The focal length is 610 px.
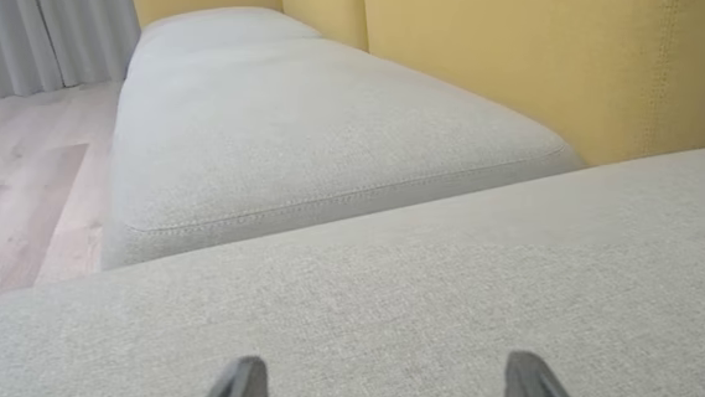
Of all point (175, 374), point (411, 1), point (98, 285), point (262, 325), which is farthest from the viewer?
point (411, 1)

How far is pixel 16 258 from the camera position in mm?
1434

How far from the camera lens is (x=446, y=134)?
0.734 metres

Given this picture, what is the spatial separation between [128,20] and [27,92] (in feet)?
2.263

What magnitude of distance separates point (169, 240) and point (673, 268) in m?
0.456

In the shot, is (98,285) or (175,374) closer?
(175,374)

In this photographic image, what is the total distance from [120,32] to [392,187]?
3397 mm

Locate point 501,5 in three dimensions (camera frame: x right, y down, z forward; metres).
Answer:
(0.223, -0.282, 0.960)

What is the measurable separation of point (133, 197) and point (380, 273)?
0.408 m

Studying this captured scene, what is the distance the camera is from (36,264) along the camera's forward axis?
54.89 inches

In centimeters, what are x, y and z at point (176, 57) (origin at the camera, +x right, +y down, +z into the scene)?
(-40.0, -31.4, 149.2)

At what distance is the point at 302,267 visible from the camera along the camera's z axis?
38.9 centimetres

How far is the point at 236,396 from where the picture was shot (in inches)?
3.45

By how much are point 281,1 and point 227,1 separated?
0.233m

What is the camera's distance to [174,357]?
30.5 centimetres

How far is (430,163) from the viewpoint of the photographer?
2.246ft

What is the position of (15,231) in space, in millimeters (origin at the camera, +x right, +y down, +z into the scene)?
(-869, 87, 1606)

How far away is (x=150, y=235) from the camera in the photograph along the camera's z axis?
0.614 meters

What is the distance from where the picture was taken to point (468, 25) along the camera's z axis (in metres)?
1.079

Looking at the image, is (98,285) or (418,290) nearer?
(418,290)

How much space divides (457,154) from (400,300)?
39.5cm

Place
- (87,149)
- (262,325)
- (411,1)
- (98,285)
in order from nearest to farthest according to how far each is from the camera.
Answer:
(262,325)
(98,285)
(411,1)
(87,149)

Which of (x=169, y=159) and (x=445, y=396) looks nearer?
(x=445, y=396)
